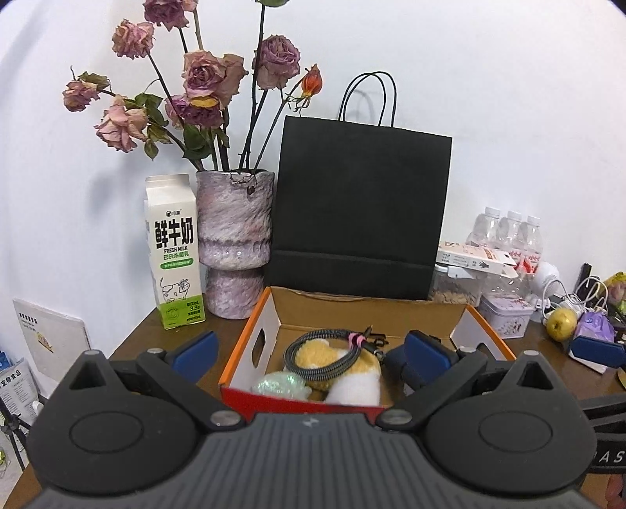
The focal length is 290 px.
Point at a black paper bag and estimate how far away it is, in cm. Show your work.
Location: (357, 212)
Edges: (274, 200), (442, 220)
Span in pixels = √((442 − 274)² + (220 − 200)²) = 169 px
Real span ≈ 25.1 cm
Depth = focal length × real span ÷ span in pixels = 290 × 25.1 ÷ 169 = 43.1 cm
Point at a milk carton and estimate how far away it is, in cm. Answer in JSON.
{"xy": [170, 204], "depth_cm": 37.1}
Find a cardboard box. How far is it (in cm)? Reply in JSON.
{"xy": [499, 262], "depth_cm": 40.0}
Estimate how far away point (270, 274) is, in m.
0.445
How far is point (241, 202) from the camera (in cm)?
40.2
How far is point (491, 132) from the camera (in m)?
0.466
